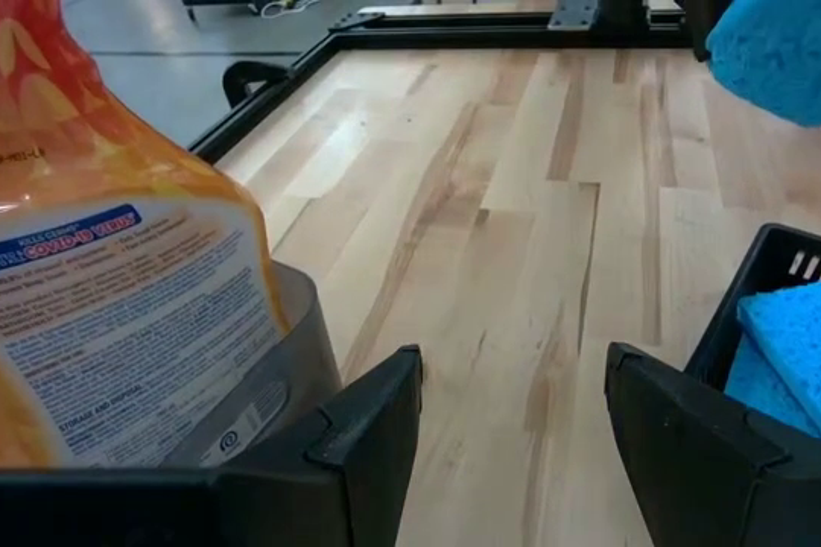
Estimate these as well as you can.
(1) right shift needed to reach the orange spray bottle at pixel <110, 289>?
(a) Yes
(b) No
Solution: (b)
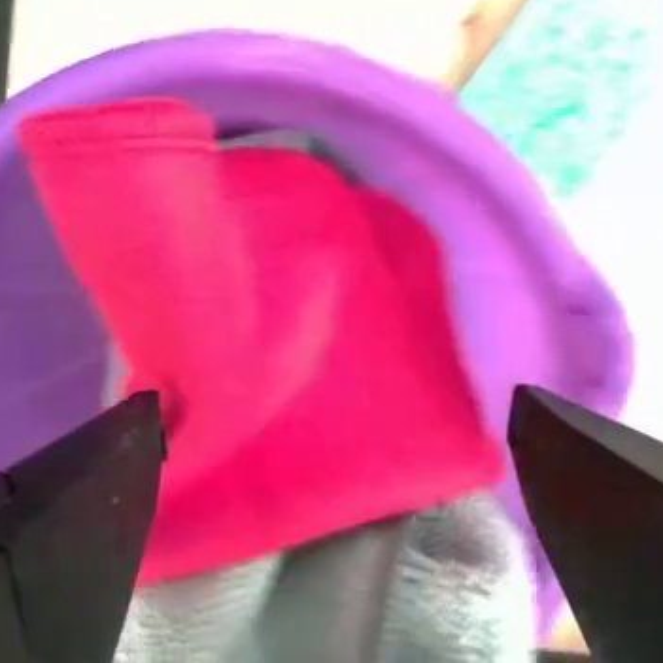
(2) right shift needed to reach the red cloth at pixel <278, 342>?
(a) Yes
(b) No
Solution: (b)
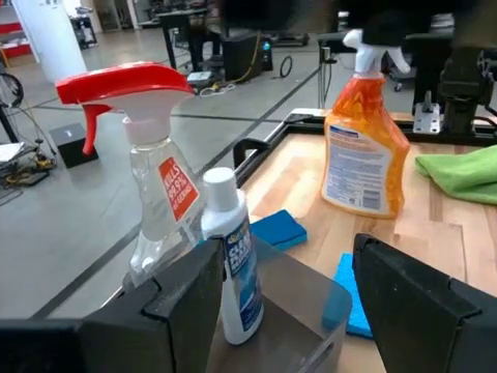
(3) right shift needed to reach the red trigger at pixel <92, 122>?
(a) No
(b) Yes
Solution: (a)
